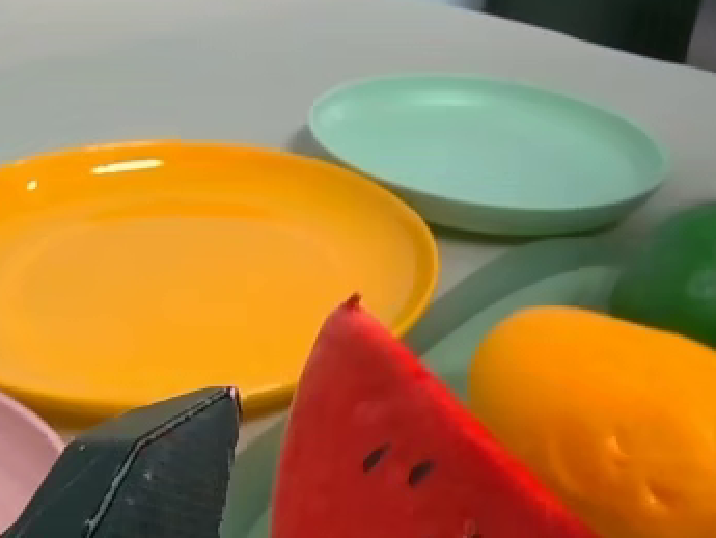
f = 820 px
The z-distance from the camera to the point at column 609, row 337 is two hundred thirteen millimetres.
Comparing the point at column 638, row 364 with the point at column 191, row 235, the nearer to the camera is the point at column 638, row 364.
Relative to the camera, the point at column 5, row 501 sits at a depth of two hundred twelve millimetres.
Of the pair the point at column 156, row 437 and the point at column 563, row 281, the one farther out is the point at column 563, row 281.
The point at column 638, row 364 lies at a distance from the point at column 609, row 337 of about thirteen millimetres.
